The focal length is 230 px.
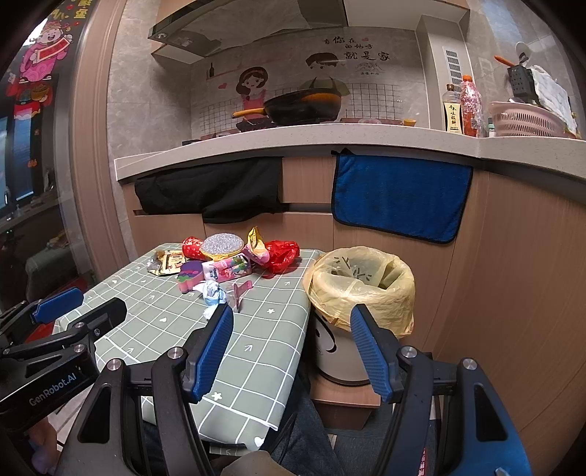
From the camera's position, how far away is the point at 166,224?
2.596 ft

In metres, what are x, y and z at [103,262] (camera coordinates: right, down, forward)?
(-0.859, 0.065, 0.761)

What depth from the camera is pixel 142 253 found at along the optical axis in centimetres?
91.9

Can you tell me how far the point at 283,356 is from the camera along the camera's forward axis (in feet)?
0.98

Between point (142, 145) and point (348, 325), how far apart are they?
119.0cm

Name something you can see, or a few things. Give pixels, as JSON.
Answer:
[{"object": "bin", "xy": [360, 281]}]

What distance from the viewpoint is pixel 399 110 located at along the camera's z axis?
0.85m

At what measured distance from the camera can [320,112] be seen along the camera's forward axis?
0.70 meters

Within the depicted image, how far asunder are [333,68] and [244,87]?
50.3 centimetres

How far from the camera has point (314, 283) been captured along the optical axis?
17.77 inches

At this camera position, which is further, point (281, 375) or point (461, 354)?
point (461, 354)

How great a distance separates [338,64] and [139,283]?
1239 millimetres

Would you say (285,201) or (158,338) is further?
(285,201)

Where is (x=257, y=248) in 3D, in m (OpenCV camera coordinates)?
(-0.081, 0.001, 0.528)

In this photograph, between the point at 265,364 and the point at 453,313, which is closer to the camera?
the point at 265,364

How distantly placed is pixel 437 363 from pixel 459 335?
645 mm

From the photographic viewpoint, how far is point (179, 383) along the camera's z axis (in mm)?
61

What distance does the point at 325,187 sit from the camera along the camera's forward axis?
570 mm
